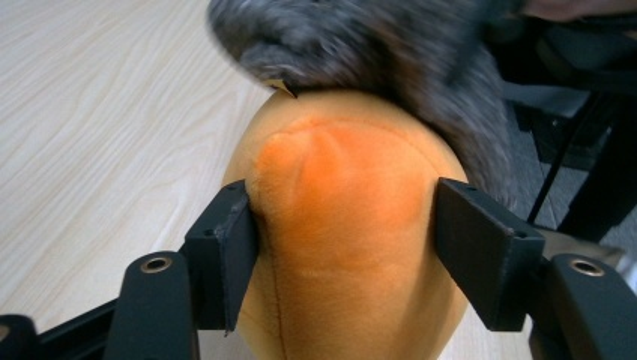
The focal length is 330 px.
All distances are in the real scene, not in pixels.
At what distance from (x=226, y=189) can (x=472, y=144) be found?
0.09m

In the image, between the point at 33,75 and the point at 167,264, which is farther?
the point at 33,75

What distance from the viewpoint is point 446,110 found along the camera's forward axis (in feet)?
0.38

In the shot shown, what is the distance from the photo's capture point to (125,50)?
1.110ft

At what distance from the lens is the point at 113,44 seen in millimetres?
345

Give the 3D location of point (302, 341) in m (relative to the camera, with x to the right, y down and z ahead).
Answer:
(-0.004, 0.043, 0.086)

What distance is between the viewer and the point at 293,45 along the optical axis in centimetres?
11.1

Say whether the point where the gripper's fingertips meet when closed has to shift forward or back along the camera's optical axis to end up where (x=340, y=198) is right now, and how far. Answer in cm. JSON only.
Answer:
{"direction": "back", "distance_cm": 3.1}

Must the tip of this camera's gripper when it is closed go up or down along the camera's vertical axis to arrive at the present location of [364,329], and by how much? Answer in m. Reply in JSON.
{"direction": "down", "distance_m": 0.031}

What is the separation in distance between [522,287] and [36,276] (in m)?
0.24

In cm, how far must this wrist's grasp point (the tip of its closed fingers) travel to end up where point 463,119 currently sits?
5.3

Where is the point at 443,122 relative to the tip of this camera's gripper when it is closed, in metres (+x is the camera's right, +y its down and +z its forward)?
(0.036, -0.029, 0.005)

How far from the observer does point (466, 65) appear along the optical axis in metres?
0.11

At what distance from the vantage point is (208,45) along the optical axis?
0.35m

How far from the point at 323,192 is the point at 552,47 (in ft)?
1.05

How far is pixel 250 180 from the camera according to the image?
0.286 feet

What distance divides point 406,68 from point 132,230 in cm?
19.1

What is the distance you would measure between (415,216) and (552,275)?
3.3 centimetres

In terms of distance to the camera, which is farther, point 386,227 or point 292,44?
point 292,44

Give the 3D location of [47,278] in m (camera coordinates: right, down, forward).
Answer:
(-0.156, 0.056, 0.186)

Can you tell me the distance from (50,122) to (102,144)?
0.187 ft

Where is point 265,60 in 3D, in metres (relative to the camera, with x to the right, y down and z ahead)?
(-0.019, -0.042, 0.115)

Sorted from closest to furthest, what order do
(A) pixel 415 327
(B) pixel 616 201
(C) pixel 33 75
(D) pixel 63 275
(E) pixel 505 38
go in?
(A) pixel 415 327 < (D) pixel 63 275 < (E) pixel 505 38 < (C) pixel 33 75 < (B) pixel 616 201

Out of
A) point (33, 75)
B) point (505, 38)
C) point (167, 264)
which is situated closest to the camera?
point (167, 264)

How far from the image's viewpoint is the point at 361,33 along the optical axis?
106 millimetres

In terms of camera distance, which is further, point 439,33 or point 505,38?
point 505,38

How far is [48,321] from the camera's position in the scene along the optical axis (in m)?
0.17
